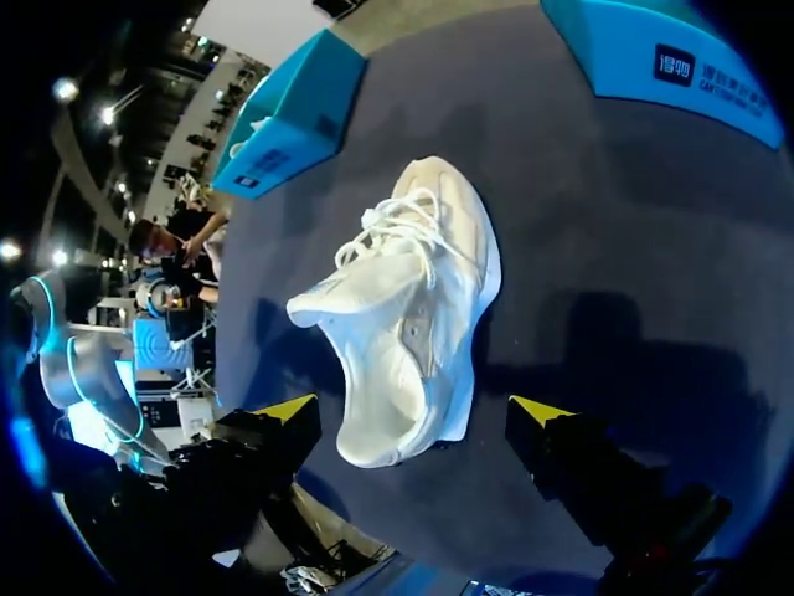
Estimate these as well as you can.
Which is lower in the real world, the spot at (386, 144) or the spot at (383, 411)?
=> The spot at (386, 144) is lower.
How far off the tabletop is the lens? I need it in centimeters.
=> It's 24.3 cm up.
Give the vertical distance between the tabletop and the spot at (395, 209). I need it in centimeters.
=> It's 8.9 cm up.
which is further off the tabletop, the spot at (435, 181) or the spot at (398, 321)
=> It's the spot at (398, 321).
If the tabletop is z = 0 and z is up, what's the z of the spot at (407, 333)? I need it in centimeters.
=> It's 11.1 cm up.
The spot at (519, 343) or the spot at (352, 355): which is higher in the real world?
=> The spot at (352, 355) is higher.
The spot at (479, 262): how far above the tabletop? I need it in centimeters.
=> Its height is 3.9 cm.
